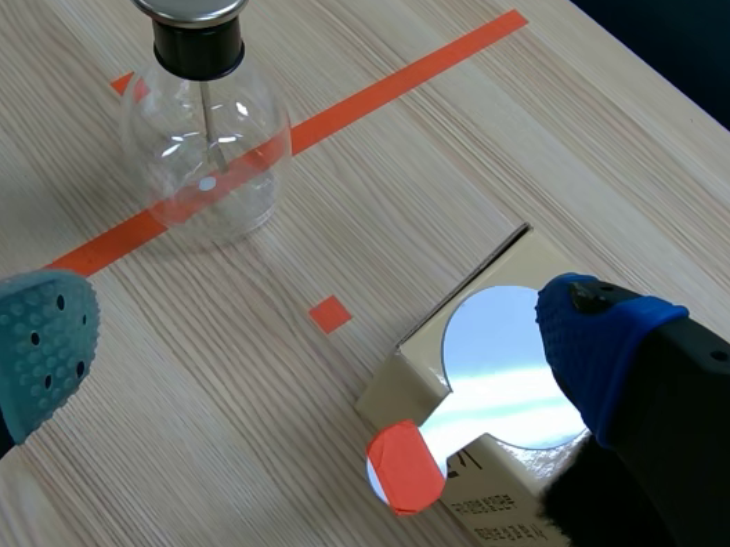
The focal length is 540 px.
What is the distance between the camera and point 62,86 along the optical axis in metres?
0.374

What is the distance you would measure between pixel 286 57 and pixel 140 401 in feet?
0.905

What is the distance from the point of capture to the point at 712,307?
37.6 cm

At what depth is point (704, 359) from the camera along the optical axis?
0.243 feet

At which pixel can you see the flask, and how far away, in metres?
(203, 108), 0.257 metres

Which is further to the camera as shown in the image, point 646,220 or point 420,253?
point 646,220

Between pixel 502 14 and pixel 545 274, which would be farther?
pixel 502 14

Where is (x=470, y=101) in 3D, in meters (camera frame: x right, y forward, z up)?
(0.084, 0.429, 0.136)

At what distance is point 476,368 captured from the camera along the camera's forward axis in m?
0.216

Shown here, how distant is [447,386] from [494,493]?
5.4 cm

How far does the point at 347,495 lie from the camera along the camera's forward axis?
0.934 ft

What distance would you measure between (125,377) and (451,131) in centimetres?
28.2

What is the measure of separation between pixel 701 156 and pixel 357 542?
407 mm

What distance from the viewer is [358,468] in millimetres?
292

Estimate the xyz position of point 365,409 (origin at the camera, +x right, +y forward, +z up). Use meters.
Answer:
(0.000, 0.291, -0.073)

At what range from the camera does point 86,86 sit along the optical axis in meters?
0.377

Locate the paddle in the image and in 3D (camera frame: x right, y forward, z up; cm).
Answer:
(513, 370), at (6.0, 21.7, -4.0)

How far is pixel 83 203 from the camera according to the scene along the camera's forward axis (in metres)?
0.336

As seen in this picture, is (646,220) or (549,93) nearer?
(646,220)
